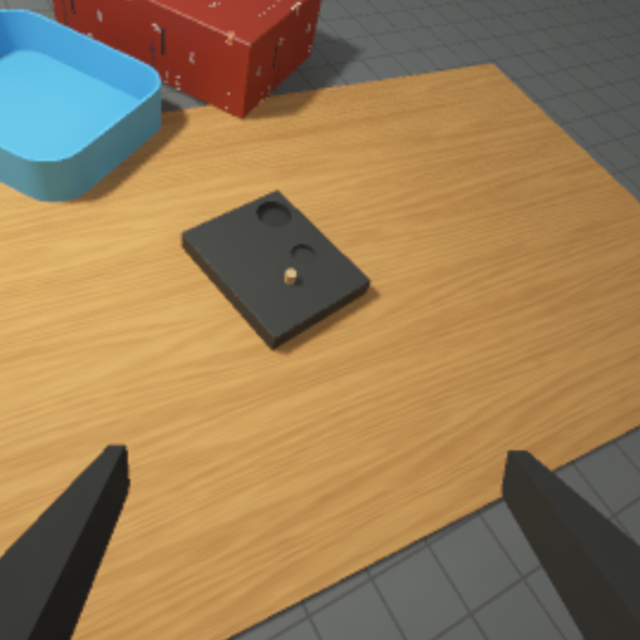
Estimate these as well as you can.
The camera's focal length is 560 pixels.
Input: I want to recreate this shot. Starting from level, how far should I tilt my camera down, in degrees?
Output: 53
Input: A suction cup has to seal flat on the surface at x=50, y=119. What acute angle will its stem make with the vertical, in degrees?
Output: 0
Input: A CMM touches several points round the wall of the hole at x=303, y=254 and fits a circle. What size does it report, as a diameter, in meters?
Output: 0.015
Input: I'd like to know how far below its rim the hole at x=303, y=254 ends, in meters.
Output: 0.003
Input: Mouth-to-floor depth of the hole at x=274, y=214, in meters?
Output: 0.006
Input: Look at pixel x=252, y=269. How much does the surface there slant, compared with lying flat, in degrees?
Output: 0
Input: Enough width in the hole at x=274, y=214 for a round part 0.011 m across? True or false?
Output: True.
